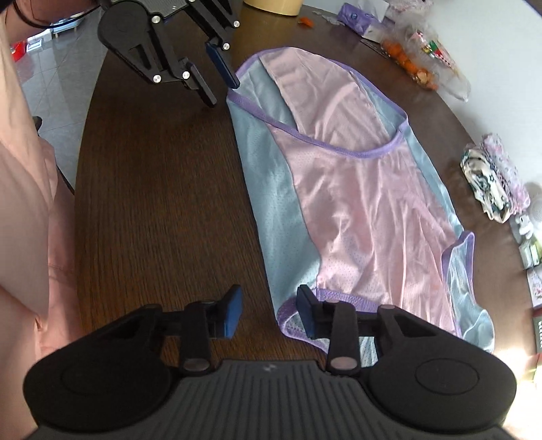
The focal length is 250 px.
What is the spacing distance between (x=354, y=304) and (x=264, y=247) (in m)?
0.09

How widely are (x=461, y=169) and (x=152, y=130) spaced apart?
1.661 ft

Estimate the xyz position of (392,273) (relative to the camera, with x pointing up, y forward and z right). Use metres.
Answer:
(-0.042, 0.216, 0.115)

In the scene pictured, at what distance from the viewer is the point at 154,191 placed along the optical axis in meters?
0.18

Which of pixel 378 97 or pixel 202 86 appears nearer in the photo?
pixel 202 86

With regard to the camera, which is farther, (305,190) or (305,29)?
(305,29)

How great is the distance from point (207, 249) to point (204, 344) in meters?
0.12

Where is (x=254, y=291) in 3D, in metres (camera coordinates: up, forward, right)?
(-0.045, 0.178, -0.011)

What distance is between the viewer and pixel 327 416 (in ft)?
0.12

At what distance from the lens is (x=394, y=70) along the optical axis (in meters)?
0.48

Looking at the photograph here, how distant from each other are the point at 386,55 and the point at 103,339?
78.3 centimetres

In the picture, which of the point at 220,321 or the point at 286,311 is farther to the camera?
the point at 286,311

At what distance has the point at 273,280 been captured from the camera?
0.18 meters

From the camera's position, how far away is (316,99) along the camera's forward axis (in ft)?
0.96

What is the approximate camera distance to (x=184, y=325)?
7.6 cm

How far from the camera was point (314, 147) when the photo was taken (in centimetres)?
24.8

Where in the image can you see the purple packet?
(356,15)

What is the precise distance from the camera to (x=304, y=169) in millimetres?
231
